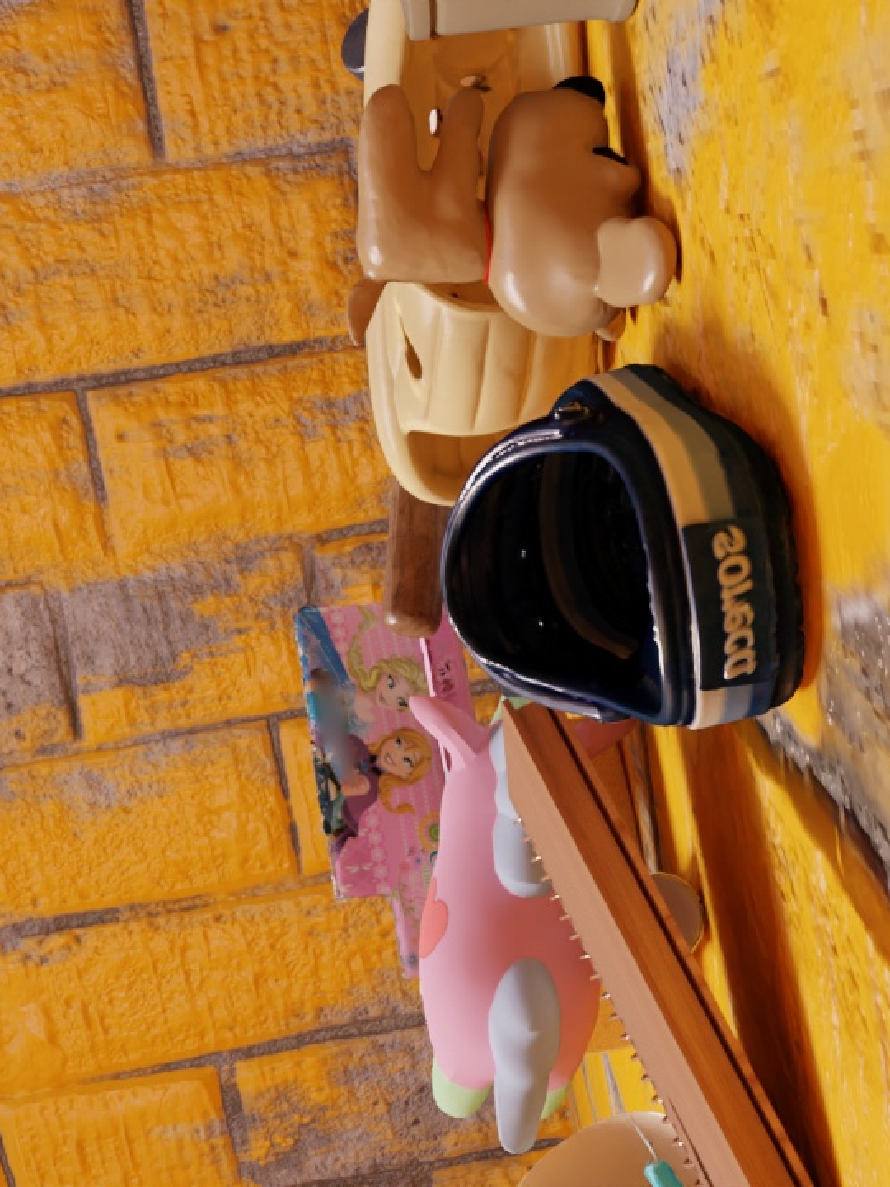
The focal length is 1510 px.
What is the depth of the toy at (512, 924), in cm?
76.2
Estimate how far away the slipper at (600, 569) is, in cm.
49.1
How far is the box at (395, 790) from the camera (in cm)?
90.2
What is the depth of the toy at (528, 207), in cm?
54.1
